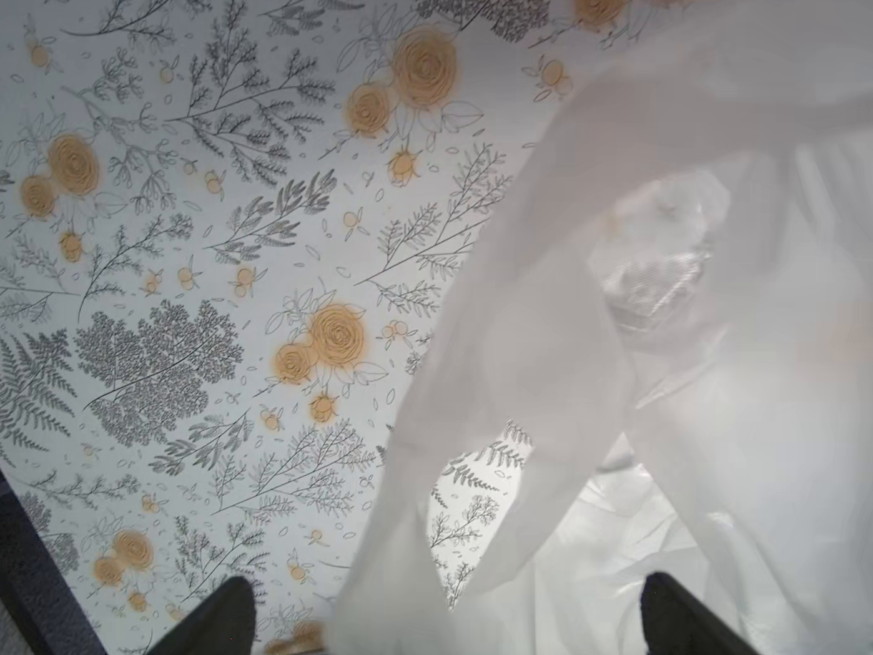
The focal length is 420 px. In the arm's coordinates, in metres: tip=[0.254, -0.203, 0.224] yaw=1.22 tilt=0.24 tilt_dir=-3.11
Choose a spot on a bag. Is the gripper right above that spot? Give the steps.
Bag: at (817, 124)
Spot straight below the gripper: (468, 355)
Offset right in the picture ≈ 0.198 m
Offset up in the picture ≈ 0.132 m
Picture right, in the arm's axes = (cos(yaw), sin(yaw)) = (cos(1.22), sin(1.22)) = (0.344, 0.939)
Picture up, in the arm's axes = (-sin(yaw), cos(yaw)) = (-0.939, 0.344)
Move = offset right × picture right + offset up × picture up = 0.198 × (0.344, 0.939) + 0.132 × (-0.939, 0.344) = (-0.056, 0.231) m
Target = tip + move = (0.254, -0.203) + (-0.056, 0.231) = (0.198, 0.028) m
Distance to move = √((-0.056)² + 0.231²) = 0.238 m
Lined up (within 0.02 m)? 0.238 ≥ 0.02, so no
